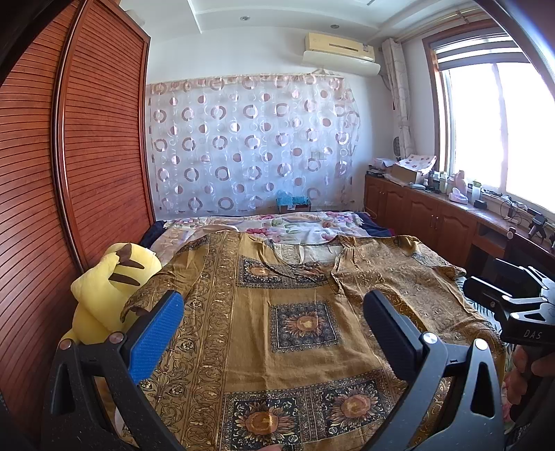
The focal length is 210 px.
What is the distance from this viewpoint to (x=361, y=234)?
1199 millimetres

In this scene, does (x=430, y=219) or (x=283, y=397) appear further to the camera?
(x=430, y=219)

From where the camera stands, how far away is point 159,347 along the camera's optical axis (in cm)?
7.5

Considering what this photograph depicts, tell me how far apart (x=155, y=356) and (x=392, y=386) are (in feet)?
0.849

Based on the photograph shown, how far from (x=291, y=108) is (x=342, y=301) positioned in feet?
6.456

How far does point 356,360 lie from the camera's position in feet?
0.744

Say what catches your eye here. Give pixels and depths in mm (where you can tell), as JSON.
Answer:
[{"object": "floral sheet", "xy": [278, 225], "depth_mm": 1343}, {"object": "golden patterned shirt", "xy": [278, 312], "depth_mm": 324}, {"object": "slatted wooden wardrobe", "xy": [86, 139]}, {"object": "yellow plush toy", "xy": [111, 288], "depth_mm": 415}]

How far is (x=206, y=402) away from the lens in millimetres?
177

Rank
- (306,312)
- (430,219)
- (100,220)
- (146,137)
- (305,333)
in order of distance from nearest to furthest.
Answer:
(305,333) → (306,312) → (100,220) → (430,219) → (146,137)

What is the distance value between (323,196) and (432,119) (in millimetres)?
1411

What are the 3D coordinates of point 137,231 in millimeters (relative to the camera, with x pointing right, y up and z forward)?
(-724, 8, 999)

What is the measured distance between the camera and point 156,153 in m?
1.824

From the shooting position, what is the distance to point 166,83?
61.23 inches

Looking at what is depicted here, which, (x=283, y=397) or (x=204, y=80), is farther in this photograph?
(x=204, y=80)

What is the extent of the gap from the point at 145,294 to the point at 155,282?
3.6cm

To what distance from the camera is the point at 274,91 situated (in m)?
1.727

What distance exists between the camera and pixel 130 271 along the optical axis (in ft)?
1.681

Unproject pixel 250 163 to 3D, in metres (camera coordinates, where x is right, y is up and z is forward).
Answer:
(-0.207, 0.660, 1.974)
